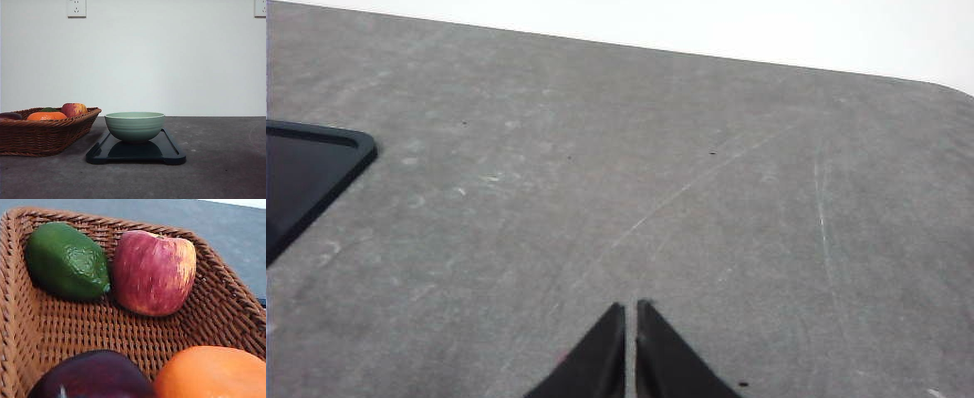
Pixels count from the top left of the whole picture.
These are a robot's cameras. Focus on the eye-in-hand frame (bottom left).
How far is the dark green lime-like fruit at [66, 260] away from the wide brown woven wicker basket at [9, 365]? ~15.2cm
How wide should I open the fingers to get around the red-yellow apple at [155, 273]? ~6.7cm
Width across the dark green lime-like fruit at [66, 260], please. ~8.1cm
